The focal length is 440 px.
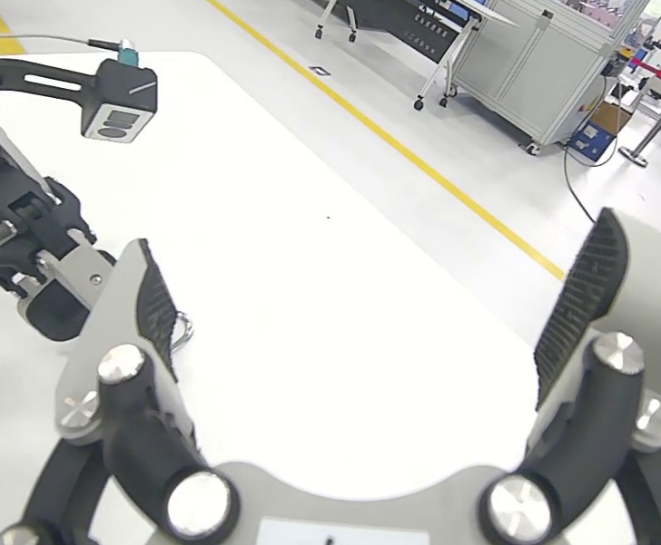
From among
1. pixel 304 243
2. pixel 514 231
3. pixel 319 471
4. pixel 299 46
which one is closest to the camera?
pixel 319 471

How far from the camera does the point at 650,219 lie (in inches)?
117.82

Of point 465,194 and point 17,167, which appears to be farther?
point 465,194

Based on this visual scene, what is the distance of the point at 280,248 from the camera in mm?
467

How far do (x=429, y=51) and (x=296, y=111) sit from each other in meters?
1.32

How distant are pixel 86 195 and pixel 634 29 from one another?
11.701ft

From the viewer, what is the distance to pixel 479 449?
1.258 feet

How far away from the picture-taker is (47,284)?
0.25 m

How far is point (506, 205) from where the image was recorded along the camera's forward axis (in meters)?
2.35

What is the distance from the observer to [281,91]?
2385 millimetres

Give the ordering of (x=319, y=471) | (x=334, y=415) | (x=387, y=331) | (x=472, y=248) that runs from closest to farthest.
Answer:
1. (x=319, y=471)
2. (x=334, y=415)
3. (x=387, y=331)
4. (x=472, y=248)

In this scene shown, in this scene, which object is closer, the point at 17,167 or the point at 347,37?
the point at 17,167

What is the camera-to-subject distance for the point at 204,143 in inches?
21.34

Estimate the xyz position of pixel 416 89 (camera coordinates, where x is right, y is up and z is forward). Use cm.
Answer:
(68.3, 140.8, 313.3)

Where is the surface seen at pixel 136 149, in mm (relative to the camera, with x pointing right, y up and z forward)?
(-224, 144, 493)

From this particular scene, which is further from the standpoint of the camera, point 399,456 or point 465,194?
point 465,194

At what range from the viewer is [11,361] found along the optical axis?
1.012 ft

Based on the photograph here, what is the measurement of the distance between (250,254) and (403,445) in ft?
0.74

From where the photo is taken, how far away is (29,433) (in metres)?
0.28

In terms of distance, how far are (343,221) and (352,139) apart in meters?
1.88

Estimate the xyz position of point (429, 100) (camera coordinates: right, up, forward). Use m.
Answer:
(0.772, 1.298, 3.078)

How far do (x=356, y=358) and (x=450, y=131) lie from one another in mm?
2736

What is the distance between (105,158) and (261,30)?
2.94 metres
